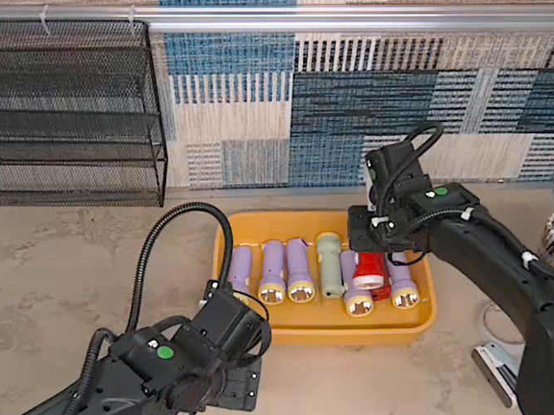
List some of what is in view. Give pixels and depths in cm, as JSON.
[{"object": "black wire shelf rack", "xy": [39, 112], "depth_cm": 111.6}]
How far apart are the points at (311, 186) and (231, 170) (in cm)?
16.5
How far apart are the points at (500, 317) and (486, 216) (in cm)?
41.2
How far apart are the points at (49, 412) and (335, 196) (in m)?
0.850
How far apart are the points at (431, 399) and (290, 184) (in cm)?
51.1
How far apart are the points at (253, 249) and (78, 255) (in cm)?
31.9
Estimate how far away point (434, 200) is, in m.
0.714
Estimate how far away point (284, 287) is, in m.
1.035
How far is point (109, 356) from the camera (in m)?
0.561
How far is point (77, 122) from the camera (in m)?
1.131
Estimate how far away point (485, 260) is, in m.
0.641
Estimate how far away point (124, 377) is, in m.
0.544
